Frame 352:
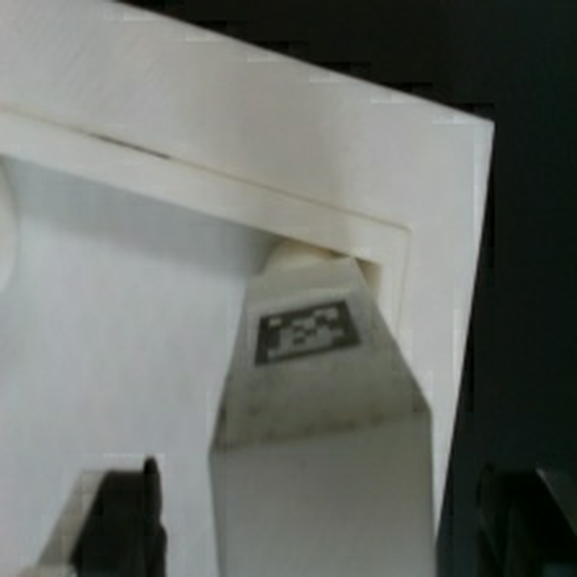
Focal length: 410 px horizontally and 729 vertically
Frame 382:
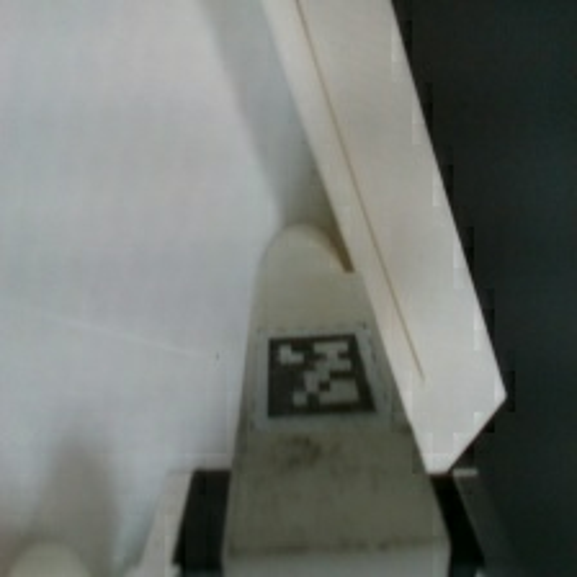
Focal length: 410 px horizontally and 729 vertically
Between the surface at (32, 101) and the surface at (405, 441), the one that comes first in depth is the surface at (405, 441).
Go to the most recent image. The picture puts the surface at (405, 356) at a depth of 12.3 centimetres.
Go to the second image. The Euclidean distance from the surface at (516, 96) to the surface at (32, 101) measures 15.9 centimetres.
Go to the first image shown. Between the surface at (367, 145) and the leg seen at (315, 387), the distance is 5.9 centimetres.
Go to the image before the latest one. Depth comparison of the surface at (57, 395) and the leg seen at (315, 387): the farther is the surface at (57, 395).
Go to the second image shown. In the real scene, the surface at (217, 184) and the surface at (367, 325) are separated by 6.9 centimetres, point to point.
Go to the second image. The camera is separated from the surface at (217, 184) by 13.5 centimetres.
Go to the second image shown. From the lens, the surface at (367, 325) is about 8.5 centimetres away.
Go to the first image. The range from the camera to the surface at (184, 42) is 10.9 centimetres.
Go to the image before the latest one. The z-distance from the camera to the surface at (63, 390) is 14.6 centimetres.
